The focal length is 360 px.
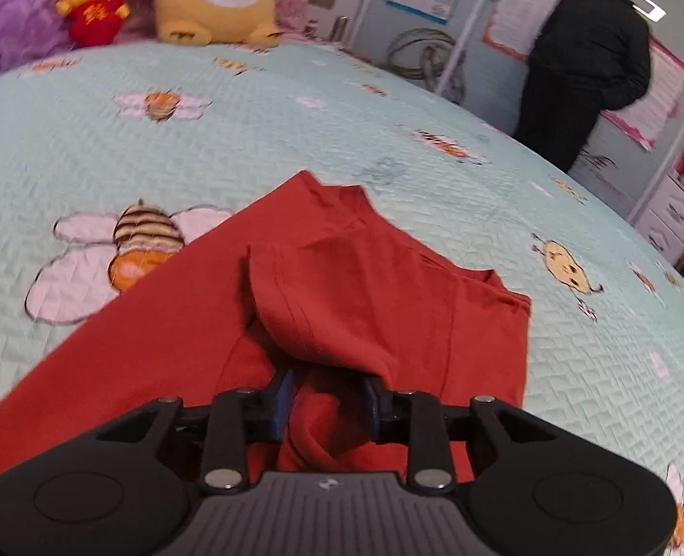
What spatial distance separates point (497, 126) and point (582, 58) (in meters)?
0.868

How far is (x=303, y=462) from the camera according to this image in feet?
0.406

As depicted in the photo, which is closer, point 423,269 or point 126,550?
point 126,550

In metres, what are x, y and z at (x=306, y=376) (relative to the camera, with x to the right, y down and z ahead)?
(-0.015, 0.043, 0.149)

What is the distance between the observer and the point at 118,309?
0.546 ft

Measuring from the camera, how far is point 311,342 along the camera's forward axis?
0.476ft

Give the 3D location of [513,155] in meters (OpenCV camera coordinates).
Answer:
(0.435, -0.312, 0.788)

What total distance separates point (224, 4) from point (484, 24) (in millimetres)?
1509

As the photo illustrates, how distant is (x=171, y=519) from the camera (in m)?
0.043

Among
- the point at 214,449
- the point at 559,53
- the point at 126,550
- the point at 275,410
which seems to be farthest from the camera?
the point at 559,53

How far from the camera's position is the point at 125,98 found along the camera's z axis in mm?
381

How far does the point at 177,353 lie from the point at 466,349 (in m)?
0.180

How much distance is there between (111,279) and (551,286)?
0.420m

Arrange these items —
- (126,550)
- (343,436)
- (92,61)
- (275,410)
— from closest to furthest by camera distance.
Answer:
(126,550) < (275,410) < (343,436) < (92,61)

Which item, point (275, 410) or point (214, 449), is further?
point (275, 410)

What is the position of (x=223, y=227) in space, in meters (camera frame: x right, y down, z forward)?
(-0.086, -0.037, 0.245)

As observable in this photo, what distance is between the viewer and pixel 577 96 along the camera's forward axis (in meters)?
0.993

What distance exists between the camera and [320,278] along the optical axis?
214mm

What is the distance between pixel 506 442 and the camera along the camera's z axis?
0.064 meters

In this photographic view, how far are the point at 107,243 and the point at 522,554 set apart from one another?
0.855 feet

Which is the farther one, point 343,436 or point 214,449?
point 343,436

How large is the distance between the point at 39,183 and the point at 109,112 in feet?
0.572

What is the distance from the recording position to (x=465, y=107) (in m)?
1.807
